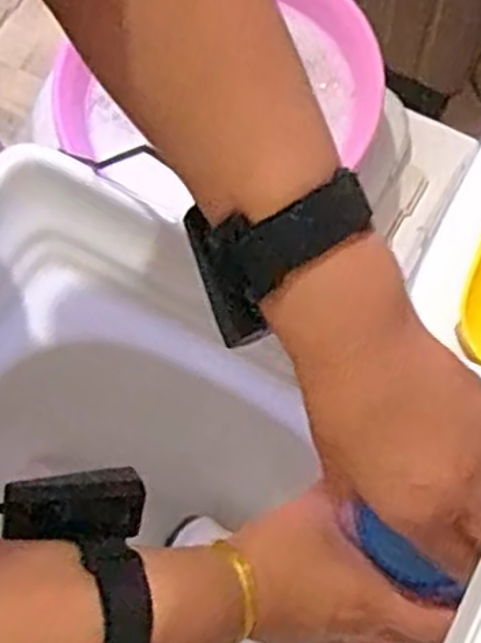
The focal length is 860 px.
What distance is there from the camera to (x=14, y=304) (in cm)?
62.4

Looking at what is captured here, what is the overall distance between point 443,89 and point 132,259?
2.949ft

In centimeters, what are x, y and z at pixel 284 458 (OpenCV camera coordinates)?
(3.1, 9.6, 60.4)

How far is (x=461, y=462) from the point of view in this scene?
380mm

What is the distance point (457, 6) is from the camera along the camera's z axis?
1246 mm

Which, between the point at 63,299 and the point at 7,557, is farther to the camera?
the point at 63,299

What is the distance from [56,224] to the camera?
1.997ft

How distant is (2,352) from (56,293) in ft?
0.20

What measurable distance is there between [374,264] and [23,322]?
34.5 cm

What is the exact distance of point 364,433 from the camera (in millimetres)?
375

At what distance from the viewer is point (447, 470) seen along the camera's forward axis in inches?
14.93

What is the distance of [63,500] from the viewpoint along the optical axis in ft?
1.44

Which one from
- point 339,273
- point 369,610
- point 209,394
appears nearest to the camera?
point 339,273

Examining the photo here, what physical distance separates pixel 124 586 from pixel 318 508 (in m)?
0.12

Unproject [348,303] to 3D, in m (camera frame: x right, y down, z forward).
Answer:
(0.045, -0.008, 0.353)

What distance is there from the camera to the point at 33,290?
0.62 m

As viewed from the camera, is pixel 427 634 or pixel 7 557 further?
pixel 427 634

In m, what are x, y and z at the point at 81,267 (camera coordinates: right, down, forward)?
(-0.115, -0.039, 0.622)

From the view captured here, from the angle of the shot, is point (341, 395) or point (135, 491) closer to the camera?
point (341, 395)

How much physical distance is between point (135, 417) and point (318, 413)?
26.4 cm

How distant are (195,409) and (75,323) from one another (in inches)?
4.18

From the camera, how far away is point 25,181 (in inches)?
23.52

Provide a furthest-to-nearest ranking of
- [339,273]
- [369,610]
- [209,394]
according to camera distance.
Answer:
[209,394] → [369,610] → [339,273]
